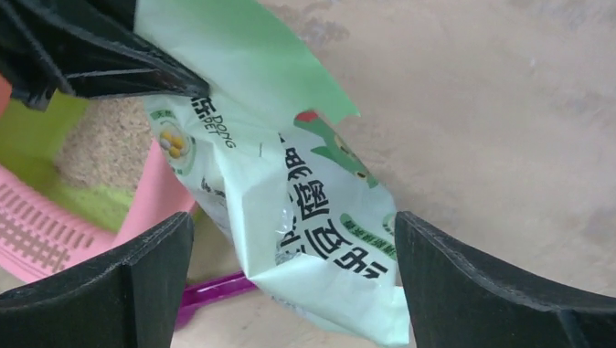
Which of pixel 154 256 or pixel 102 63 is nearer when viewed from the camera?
pixel 154 256

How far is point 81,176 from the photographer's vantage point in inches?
19.53

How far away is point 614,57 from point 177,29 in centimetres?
48.2

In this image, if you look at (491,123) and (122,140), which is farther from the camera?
(122,140)

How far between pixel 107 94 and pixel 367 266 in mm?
190

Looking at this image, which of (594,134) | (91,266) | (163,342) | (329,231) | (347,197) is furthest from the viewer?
(594,134)

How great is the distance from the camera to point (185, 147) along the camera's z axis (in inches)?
10.16

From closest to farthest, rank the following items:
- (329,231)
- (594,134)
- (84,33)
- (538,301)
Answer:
(538,301), (84,33), (329,231), (594,134)

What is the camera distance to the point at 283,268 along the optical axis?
0.204m

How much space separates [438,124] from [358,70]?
0.381ft

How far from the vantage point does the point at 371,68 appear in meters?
0.488

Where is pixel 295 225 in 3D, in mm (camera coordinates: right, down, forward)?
(-8, 32, 246)

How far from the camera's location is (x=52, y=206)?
40.9 centimetres

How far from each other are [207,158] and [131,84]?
0.063 metres

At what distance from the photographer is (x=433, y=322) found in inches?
4.20

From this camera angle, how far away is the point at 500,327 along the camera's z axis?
73mm

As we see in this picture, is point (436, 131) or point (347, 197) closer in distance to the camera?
point (347, 197)

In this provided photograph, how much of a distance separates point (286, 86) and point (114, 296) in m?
0.165

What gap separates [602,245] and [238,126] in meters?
0.380

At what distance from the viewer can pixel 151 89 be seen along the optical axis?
240 mm

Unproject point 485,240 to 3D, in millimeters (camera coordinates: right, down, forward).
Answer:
(183, 69, 413)

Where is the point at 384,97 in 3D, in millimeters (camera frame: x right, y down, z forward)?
(90, -91, 475)

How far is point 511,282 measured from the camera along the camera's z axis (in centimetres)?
8.2
